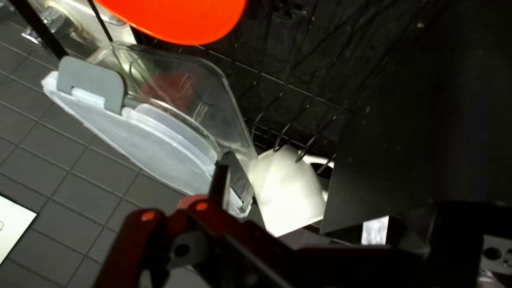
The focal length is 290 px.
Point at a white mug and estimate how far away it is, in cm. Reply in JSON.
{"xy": [290, 195], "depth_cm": 34.2}
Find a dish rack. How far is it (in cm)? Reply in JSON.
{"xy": [303, 54], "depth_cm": 25.4}
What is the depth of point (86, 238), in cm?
44.2
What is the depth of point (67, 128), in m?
0.49
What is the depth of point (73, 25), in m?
0.44
